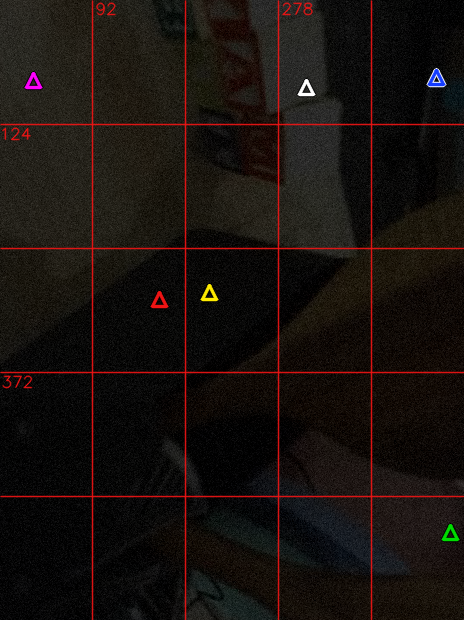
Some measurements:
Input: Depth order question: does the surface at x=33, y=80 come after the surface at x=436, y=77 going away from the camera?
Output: No.
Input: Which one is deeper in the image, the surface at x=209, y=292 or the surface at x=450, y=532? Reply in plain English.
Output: I think the surface at x=450, y=532.
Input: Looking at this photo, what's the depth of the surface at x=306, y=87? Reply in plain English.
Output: About 10.3 inches.
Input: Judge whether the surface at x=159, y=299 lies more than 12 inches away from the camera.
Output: No.
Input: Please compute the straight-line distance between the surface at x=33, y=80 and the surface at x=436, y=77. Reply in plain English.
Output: Around 58.3 inches, point to point.
